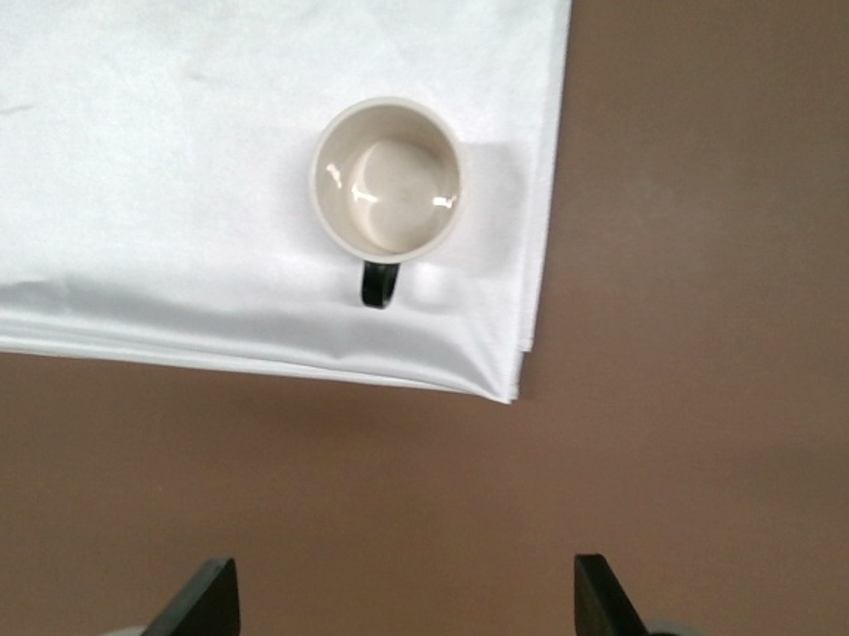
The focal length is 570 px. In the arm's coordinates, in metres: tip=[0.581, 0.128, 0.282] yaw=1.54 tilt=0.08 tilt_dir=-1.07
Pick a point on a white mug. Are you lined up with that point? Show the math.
White mug: pixel (387, 168)
Spot straight below the gripper: (450, 380)
Offset right in the picture ~ -0.046 m
Offset up in the picture ~ 0.156 m
Picture right, in the arm's axes = (cos(yaw), sin(yaw)) = (cos(1.54), sin(1.54)) = (0.031, 1.000)
Picture up, in the arm's axes = (-sin(yaw), cos(yaw)) = (-1.000, 0.031)
Move = offset right * picture right + offset up * picture up = -0.046 * (0.031, 1.000) + 0.156 * (-1.000, 0.031) = (-0.157, -0.041) m
Target = tip + move = (0.581, 0.128) + (-0.157, -0.041) = (0.424, 0.087) m
Length of the move = sqrt((-0.157)**2 + (-0.041)**2) = 0.162 m
Lined up (within 0.02 m)? 0.162 >= 0.02, so no
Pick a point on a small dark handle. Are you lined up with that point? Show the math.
Small dark handle: pixel (380, 276)
Spot straight below the gripper: (450, 380)
Offset right in the picture ~ -0.042 m
Offset up in the picture ~ 0.079 m
Picture right, in the arm's axes = (cos(yaw), sin(yaw)) = (cos(1.54), sin(1.54)) = (0.031, 1.000)
Picture up, in the arm's axes = (-sin(yaw), cos(yaw)) = (-1.000, 0.031)
Move = offset right * picture right + offset up * picture up = -0.042 * (0.031, 1.000) + 0.079 * (-1.000, 0.031) = (-0.080, -0.040) m
Target = tip + move = (0.581, 0.128) + (-0.080, -0.040) = (0.501, 0.088) m
Length of the move = sqrt((-0.080)**2 + (-0.040)**2) = 0.089 m
Lined up (within 0.02 m)? 0.089 >= 0.02, so no
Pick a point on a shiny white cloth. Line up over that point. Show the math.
Shiny white cloth: pixel (143, 229)
Spot straight below the gripper: (450, 380)
Offset right in the picture ~ -0.233 m
Offset up in the picture ~ 0.115 m
Picture right, in the arm's axes = (cos(yaw), sin(yaw)) = (cos(1.54), sin(1.54)) = (0.031, 1.000)
Picture up, in the arm's axes = (-sin(yaw), cos(yaw)) = (-1.000, 0.031)
Move = offset right * picture right + offset up * picture up = -0.233 * (0.031, 1.000) + 0.115 * (-1.000, 0.031) = (-0.122, -0.229) m
Target = tip + move = (0.581, 0.128) + (-0.122, -0.229) = (0.459, -0.101) m
Length of the move = sqrt((-0.122)**2 + (-0.229)**2) = 0.259 m
Lined up before moving (within 0.02 m)? 0.259 >= 0.02, so no
